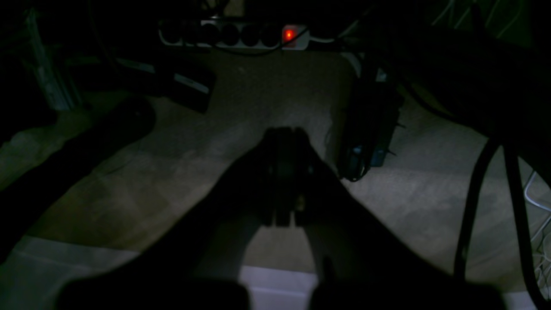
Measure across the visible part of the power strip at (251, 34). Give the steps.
Real size ≈ 26.4 cm
Edge pixels: (158, 31), (309, 37)
Apparent size = √((309 − 158)² + (37 − 31)²) = 151 px
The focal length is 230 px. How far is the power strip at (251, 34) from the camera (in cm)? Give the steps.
Depth = focal length × real size / apparent size = 230 × 26.4 / 151 = 40.2 cm
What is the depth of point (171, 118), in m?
0.583
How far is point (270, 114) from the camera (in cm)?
56.1
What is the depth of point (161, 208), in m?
0.747
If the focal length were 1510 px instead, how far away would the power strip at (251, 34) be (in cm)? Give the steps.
Depth = focal length × real size / apparent size = 1510 × 26.4 / 151 = 264.0 cm
